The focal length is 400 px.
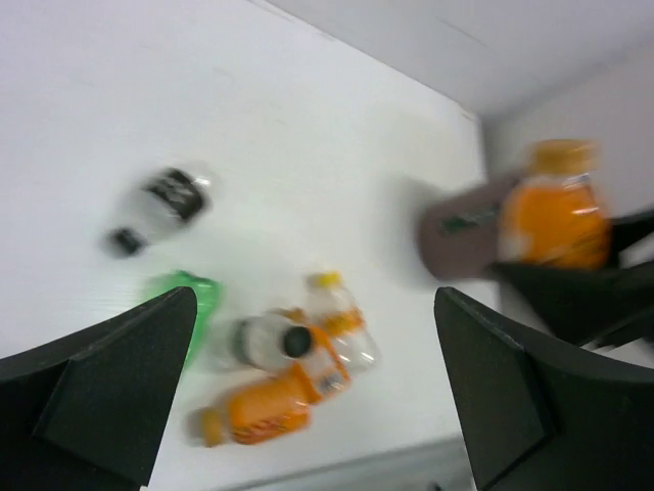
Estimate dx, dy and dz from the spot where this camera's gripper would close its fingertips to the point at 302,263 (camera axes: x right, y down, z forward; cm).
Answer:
(-3.3, 0.1, 42.4)

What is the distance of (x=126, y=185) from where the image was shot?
0.453 metres

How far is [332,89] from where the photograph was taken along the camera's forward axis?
67.8cm

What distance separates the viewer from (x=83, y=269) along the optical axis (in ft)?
1.351

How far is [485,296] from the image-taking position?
2.679 ft

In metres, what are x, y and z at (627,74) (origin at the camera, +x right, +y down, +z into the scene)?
(0.565, -0.335, 0.748)

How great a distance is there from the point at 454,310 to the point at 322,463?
0.483 meters

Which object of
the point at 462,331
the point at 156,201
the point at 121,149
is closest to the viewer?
the point at 462,331

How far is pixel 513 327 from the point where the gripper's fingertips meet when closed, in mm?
72

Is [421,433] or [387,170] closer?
[421,433]

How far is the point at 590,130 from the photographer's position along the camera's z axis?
79.1 centimetres

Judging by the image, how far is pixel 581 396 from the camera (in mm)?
62

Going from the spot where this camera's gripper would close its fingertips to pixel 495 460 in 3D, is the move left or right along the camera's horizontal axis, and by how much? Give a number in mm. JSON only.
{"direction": "right", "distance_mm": 46}

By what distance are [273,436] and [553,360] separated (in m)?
0.419

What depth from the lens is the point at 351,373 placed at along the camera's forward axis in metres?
0.547

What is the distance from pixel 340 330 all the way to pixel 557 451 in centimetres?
47.0

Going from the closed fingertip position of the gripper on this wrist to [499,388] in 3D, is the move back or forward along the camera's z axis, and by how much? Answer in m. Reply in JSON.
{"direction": "back", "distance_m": 0.056}

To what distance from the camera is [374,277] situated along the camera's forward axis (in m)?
0.648

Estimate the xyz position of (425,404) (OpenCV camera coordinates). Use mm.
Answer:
(159, 254, 658)

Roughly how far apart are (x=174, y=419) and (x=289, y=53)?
1.812ft

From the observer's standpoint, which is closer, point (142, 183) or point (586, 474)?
point (586, 474)

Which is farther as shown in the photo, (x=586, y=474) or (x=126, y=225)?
(x=126, y=225)

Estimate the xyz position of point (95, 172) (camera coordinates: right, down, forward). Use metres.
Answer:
(-0.259, -0.087, 0.437)

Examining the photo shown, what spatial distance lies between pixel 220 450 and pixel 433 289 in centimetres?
44.5

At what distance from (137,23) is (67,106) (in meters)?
0.152

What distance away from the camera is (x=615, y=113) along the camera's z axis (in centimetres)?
75.8

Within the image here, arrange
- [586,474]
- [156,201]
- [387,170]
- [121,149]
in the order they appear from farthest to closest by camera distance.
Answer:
1. [387,170]
2. [121,149]
3. [156,201]
4. [586,474]
